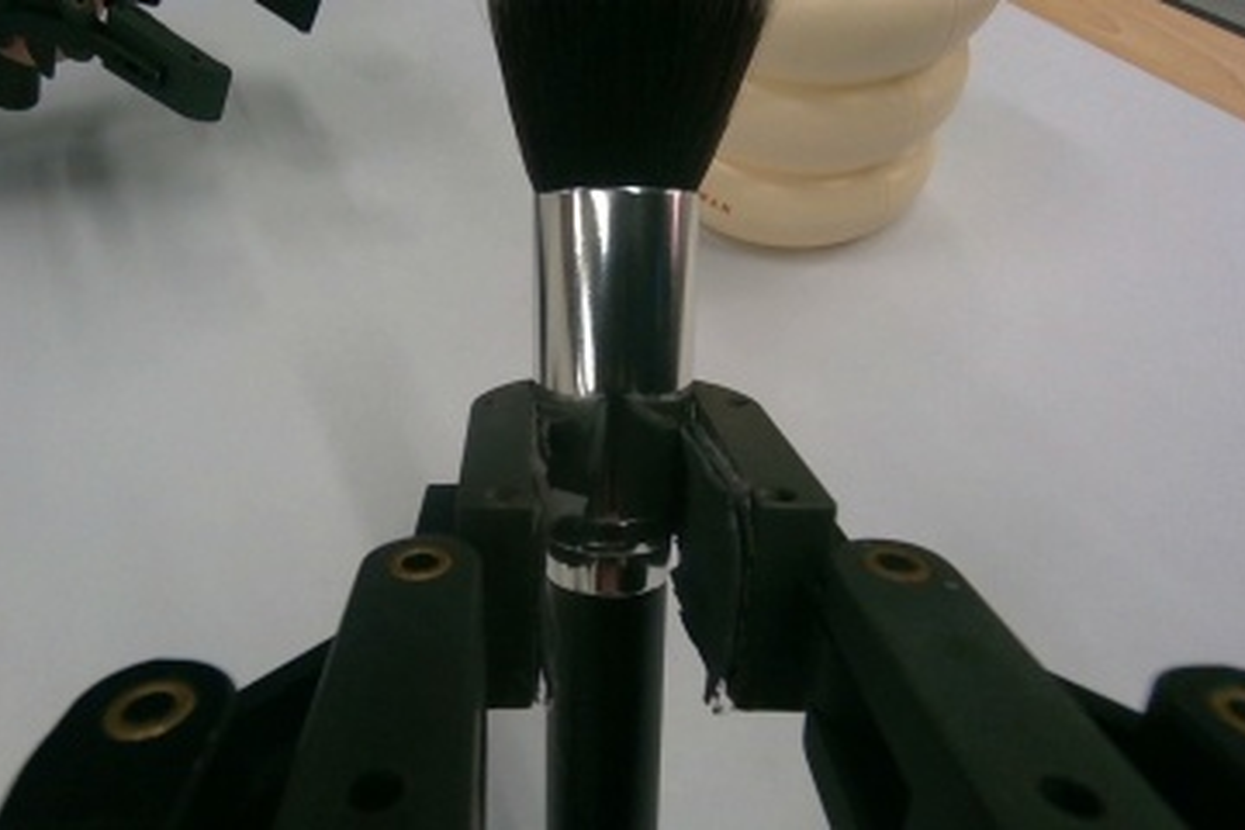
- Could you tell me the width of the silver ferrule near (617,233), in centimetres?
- 1.9 centimetres.
